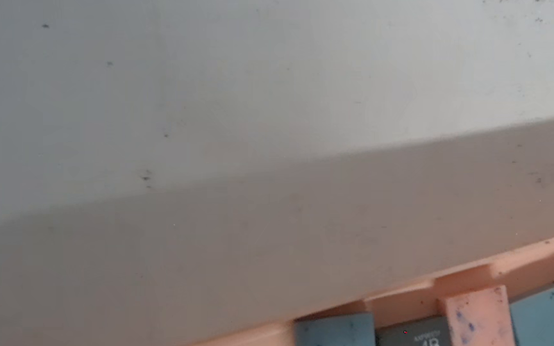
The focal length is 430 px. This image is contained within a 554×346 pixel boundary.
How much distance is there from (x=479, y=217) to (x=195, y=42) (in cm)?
11.1

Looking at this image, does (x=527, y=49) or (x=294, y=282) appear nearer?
(x=294, y=282)

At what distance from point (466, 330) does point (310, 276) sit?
0.184 feet

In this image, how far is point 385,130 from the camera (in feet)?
0.51

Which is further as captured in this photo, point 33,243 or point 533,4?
point 533,4

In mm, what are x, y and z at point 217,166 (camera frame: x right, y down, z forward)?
(-16, -1, 150)

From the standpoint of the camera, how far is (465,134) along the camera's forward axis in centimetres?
15.5

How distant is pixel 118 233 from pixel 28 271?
0.91 inches

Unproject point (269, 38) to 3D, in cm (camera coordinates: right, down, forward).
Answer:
(0.0, -4.1, 15.8)

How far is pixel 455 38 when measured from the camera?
0.531ft

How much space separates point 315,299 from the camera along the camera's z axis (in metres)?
0.14

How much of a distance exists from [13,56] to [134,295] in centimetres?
7.1

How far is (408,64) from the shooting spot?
159 millimetres

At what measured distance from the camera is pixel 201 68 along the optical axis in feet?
0.51

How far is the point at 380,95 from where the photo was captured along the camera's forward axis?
0.514 feet

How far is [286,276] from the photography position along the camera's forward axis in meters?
0.14

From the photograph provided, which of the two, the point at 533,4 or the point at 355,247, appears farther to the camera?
the point at 533,4

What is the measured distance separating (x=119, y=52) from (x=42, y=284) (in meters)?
0.07

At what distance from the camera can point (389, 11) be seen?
0.532 feet

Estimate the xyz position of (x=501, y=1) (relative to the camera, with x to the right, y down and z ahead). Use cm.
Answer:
(9.0, -6.6, 16.6)
